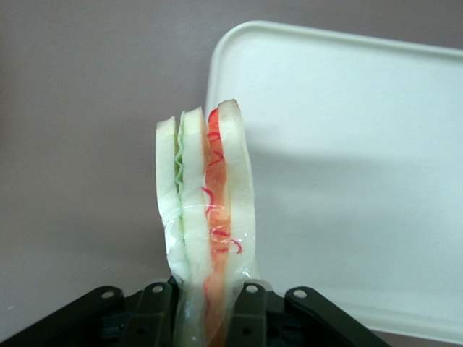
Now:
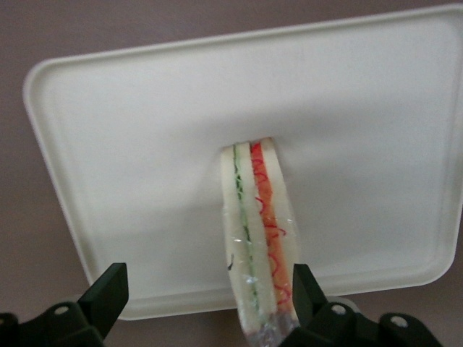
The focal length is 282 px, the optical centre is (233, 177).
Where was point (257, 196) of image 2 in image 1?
moved
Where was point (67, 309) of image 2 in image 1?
on the gripper
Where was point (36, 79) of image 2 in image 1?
[231, 41]
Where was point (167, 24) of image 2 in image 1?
[375, 26]
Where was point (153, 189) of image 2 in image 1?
[292, 178]
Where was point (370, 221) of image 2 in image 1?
out of view
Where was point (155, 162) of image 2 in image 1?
[307, 153]
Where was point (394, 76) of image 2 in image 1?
out of view
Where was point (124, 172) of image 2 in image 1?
[272, 154]
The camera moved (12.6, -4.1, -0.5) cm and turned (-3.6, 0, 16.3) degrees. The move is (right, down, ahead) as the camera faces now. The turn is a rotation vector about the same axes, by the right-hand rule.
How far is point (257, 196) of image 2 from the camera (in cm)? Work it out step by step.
In image 1: it moved, so can't triangulate
Depth ≈ 20.0 cm
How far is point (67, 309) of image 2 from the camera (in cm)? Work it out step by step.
In image 1: it moves with the camera, so can't triangulate
Depth ≈ 10.5 cm
